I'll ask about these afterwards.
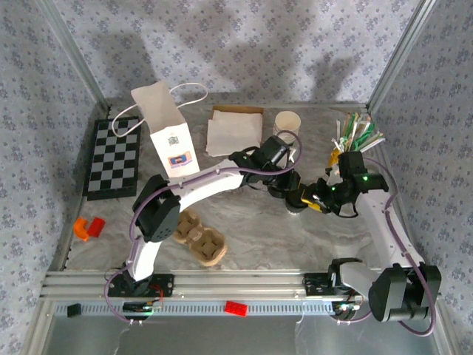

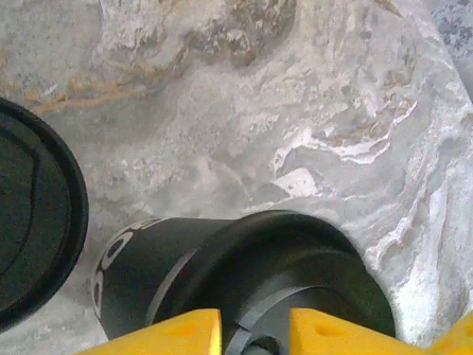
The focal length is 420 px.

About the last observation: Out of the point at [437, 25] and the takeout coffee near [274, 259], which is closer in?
the takeout coffee near [274, 259]

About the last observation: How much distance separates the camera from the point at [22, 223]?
The depth is 5.6 in.

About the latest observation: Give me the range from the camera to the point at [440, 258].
Roughly 14.0 in from the viewpoint.

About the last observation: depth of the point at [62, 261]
Its depth is about 6.2 in.

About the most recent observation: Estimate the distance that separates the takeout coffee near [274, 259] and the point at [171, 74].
~6.3 in

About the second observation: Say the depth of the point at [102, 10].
About 8.9 in from the camera.

